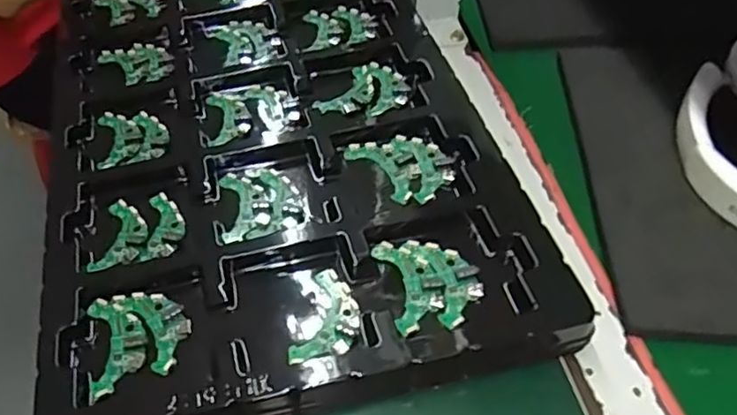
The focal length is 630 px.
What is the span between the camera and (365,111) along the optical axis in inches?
18.81

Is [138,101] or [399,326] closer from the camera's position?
[399,326]

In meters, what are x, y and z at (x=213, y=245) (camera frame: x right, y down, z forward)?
(-0.097, 0.023, 0.385)

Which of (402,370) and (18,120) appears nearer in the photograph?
(402,370)

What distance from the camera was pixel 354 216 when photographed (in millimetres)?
400

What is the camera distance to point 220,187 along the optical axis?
1.415 ft

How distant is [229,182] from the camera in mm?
434

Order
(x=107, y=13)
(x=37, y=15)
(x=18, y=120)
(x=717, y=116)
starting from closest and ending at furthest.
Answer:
(x=717, y=116)
(x=107, y=13)
(x=37, y=15)
(x=18, y=120)

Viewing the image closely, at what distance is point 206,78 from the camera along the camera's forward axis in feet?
1.610

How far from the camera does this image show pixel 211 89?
48.8 cm

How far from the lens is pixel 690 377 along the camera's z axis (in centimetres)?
37.7

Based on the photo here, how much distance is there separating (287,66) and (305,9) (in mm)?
91

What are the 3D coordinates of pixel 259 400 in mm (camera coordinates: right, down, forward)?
(-57, 101, 328)

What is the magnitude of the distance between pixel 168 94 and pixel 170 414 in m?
0.266

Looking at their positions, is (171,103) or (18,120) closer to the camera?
(171,103)

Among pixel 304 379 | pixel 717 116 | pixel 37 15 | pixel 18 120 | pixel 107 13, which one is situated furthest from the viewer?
pixel 18 120

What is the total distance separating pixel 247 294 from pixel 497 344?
14.5 cm

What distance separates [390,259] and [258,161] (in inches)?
4.82

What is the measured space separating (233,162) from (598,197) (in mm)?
248

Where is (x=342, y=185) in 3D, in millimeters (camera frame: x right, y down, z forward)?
(-19, -15, 437)

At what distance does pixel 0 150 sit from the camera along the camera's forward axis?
1573mm

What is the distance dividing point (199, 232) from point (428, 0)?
29.6 centimetres

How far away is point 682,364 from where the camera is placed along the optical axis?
381 mm
